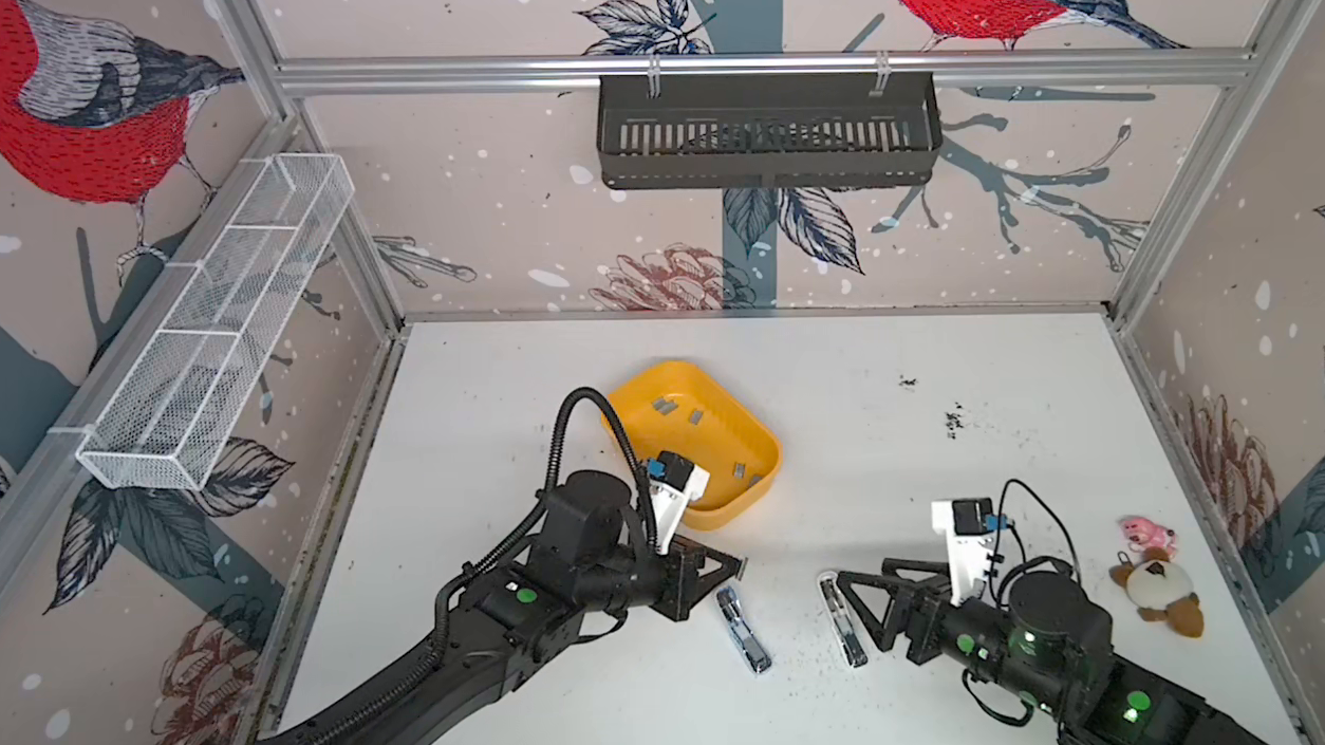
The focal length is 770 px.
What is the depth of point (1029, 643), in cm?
57.8
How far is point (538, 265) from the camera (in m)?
1.217
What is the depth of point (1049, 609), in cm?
57.5
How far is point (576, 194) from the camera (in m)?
1.119
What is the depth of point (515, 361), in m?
1.189
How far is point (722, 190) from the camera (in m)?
1.116
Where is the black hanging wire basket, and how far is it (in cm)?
(720, 133), 107.4 cm
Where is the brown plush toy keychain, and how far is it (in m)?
(1145, 573), 0.916 m
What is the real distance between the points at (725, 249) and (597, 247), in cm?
19.8
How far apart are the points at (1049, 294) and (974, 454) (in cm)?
36.4
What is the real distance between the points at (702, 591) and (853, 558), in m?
0.288
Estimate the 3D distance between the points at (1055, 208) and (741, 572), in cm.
74.9
